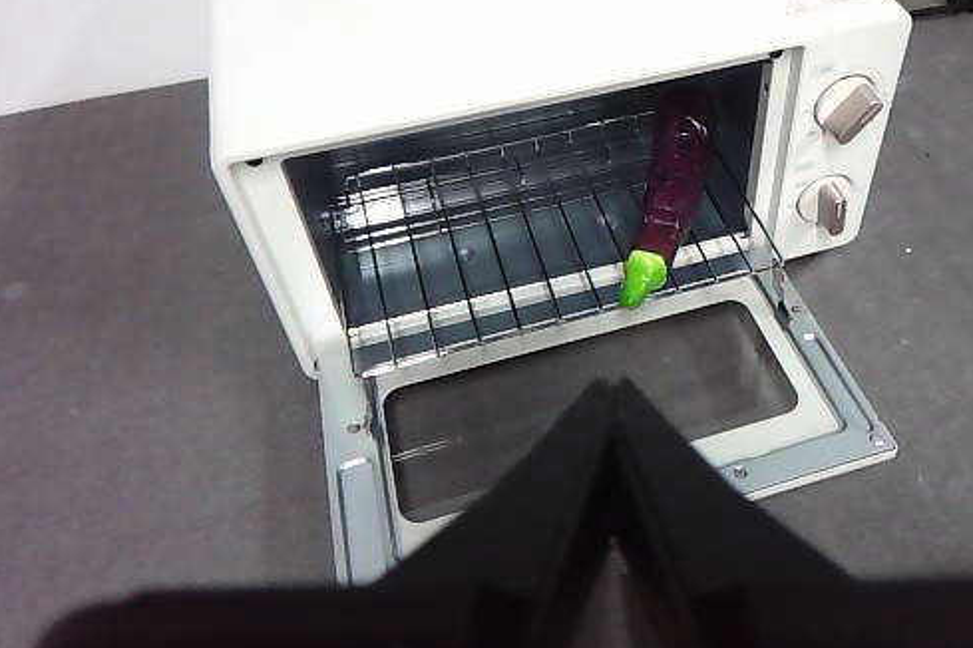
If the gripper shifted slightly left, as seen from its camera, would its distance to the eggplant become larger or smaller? larger
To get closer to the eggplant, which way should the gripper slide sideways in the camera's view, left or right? right
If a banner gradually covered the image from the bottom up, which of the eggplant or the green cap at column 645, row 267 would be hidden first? the green cap
